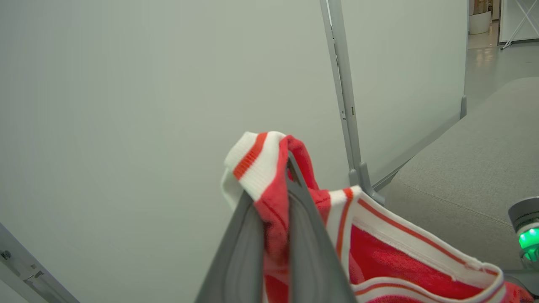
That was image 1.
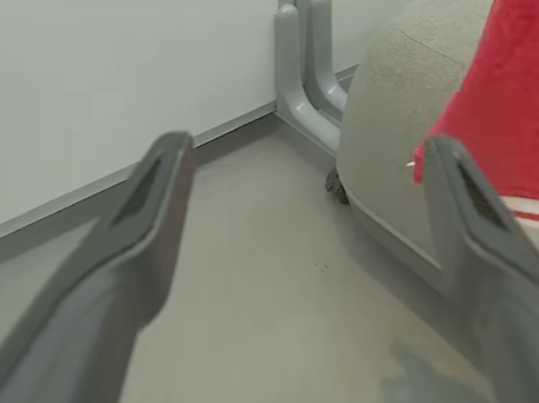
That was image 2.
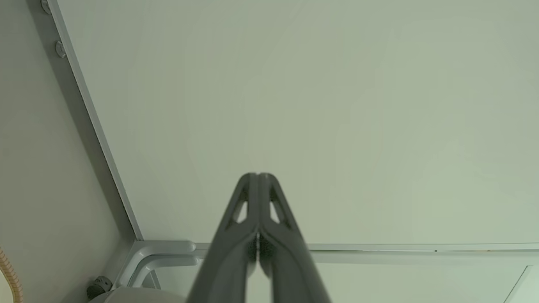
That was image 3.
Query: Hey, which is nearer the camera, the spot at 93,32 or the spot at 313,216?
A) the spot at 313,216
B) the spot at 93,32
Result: B
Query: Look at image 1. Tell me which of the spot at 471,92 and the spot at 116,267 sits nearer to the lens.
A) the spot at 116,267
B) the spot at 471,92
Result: A
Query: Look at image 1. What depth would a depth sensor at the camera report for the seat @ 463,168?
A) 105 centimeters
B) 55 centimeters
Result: B
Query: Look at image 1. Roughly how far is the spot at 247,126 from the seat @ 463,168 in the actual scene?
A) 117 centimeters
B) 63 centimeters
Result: B
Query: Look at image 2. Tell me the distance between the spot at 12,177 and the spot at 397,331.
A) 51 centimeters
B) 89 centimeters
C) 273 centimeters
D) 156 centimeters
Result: A
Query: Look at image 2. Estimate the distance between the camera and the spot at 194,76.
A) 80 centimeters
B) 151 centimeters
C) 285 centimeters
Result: A
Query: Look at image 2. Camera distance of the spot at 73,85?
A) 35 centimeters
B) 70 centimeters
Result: B
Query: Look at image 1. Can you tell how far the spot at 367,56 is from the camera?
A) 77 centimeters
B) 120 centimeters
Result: A
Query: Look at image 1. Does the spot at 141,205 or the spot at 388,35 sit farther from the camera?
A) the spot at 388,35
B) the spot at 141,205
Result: A
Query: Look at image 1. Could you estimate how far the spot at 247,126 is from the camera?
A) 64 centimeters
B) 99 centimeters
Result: A
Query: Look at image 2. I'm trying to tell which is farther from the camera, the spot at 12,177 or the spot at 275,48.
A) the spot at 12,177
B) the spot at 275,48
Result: B
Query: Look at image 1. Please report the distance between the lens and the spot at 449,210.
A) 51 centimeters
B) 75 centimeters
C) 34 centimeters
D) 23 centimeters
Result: A
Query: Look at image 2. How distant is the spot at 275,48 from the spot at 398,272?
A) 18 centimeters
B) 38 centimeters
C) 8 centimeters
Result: B
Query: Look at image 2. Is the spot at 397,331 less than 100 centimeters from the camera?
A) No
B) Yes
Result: B
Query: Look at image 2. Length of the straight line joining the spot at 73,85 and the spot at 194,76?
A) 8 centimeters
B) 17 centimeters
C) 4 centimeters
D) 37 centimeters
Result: B
